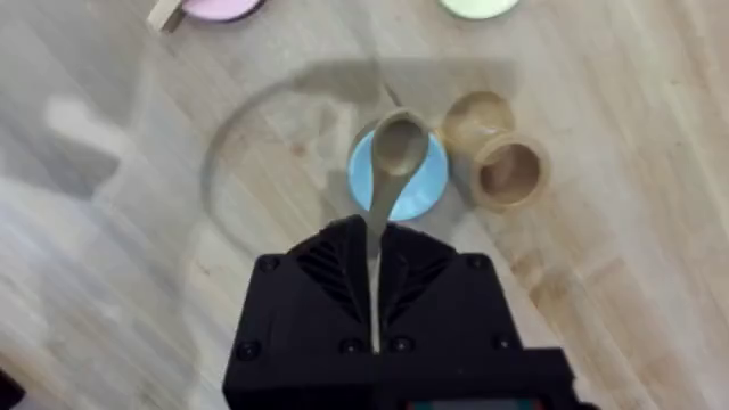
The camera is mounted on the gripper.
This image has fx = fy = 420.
Which one is less deep in the scene, the point at (707,131) or the point at (115,46)?
point at (115,46)
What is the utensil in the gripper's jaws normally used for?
It looks like a spoon, which is normally used for scooping, stirring or eating food.
How far away does the light blue plate seen at (431,181) sit from the point where this was shot, in inches?
13.4
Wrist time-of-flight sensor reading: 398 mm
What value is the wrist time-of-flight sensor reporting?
The wrist time-of-flight sensor is reporting 398 mm.
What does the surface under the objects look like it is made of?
Light-coloured wood
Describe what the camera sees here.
A black gripper holds a spoon-like utensil above a round light blue item on a pale wooden surface. Two brownish, see-through cup-like objects are to the right of the blue item. Parts of a pink round item and a pale green one show at the top edge.
